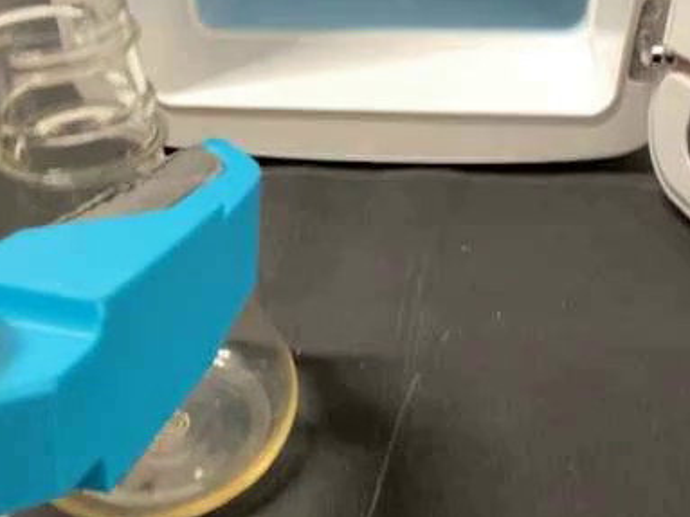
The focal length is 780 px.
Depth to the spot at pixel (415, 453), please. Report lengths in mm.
238 millimeters.
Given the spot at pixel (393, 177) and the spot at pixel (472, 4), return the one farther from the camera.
The spot at pixel (472, 4).
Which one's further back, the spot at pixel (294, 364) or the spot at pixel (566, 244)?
The spot at pixel (566, 244).
